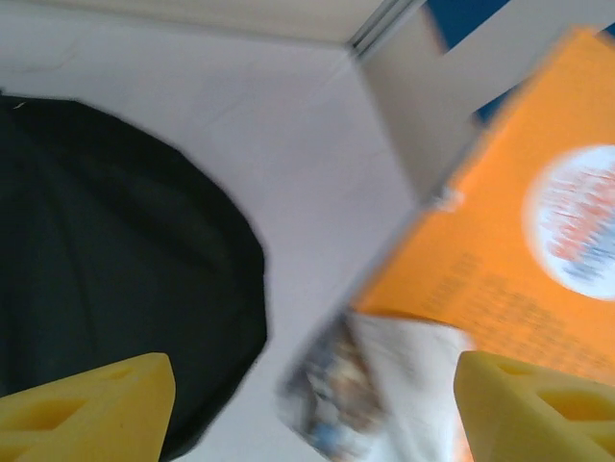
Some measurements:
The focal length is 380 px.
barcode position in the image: Not in the image
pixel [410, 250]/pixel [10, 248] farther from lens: Pixel [10, 248]
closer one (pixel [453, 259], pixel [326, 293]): Pixel [453, 259]
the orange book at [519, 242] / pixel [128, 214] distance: 11.7in
